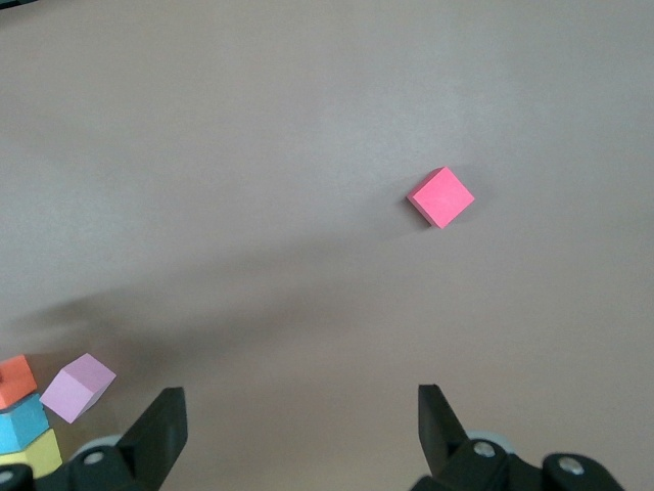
What's the depth to point (57,88)? Tell me briefly. I'd say 576 mm.
What's the depth to point (579,356)? Tell me briefly. Close to 605 mm.
Work out how far point (286,381) is from the camera's viewpoint. Tell me briefly. Close to 626 mm.
What is the distance between the camera and point (258,467)? Tell me briefly. The depth is 647 mm.
Quick one: depth of point (380,447)? Tell me briefly. Around 636 mm.
How far off is point (155,207) from whoever took this picture? Tell me briefly. It's roughly 596 mm from the lens.
the depth at point (323,124)? Tell me briefly. 570 mm or so.
